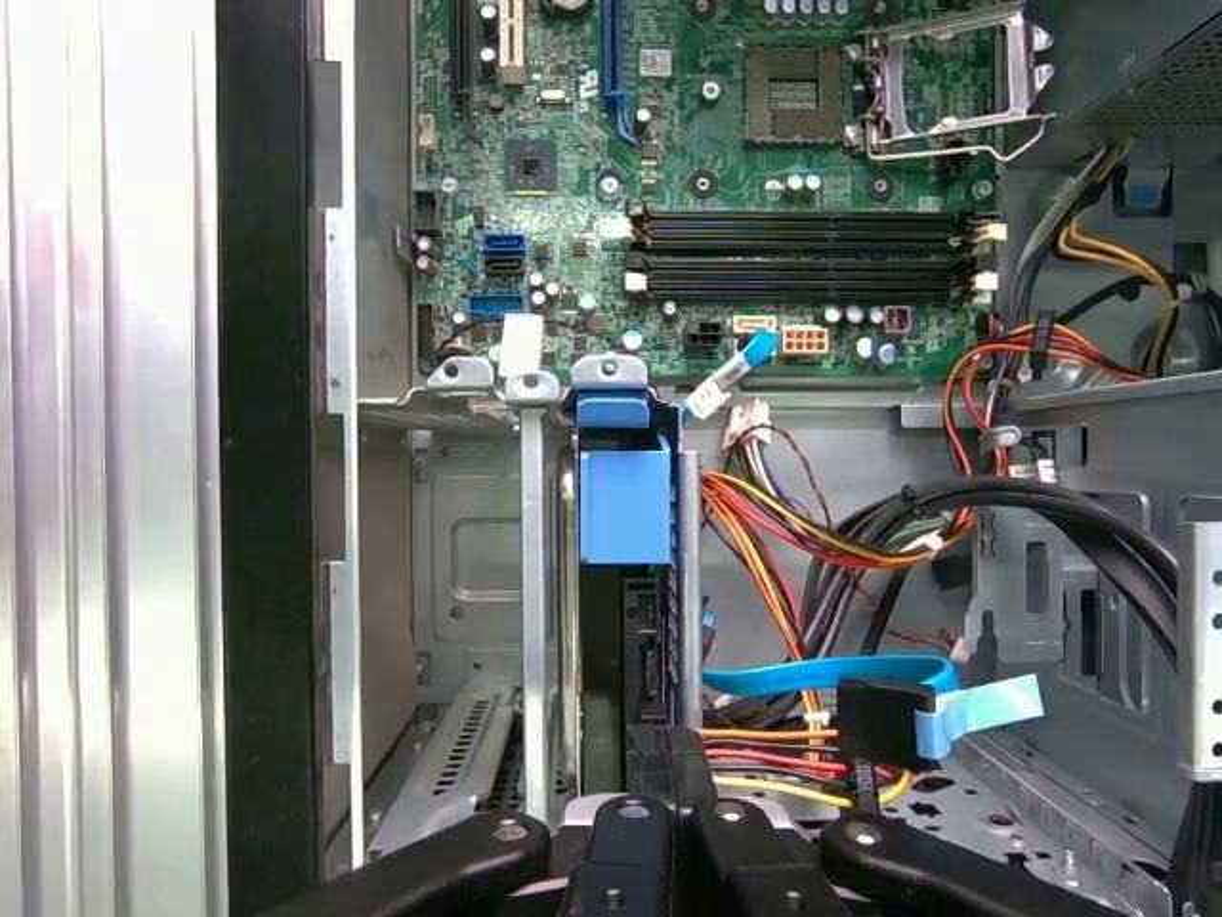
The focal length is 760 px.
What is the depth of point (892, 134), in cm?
30.8
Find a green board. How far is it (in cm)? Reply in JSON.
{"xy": [680, 56], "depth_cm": 31.2}
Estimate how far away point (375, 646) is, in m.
0.26
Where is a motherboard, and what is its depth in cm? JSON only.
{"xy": [642, 172], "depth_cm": 31.2}
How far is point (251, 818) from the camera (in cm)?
15.7
